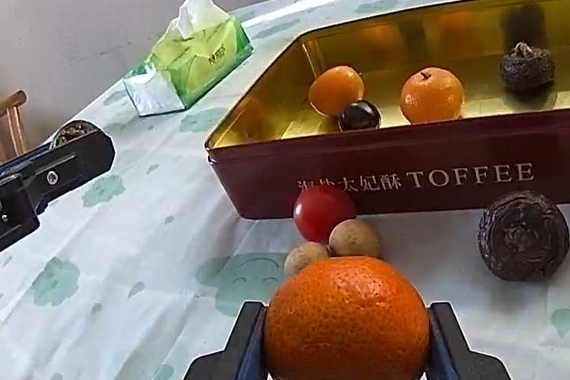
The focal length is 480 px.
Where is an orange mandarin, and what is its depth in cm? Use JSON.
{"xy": [346, 344], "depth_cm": 9.8}
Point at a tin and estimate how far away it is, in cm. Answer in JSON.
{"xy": [426, 173], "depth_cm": 22.3}
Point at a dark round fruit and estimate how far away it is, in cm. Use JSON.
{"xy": [360, 116], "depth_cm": 30.0}
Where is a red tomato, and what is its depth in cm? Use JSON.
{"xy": [320, 210], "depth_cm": 22.8}
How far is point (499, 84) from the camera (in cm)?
31.2
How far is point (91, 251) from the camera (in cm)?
31.6
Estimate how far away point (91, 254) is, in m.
0.312
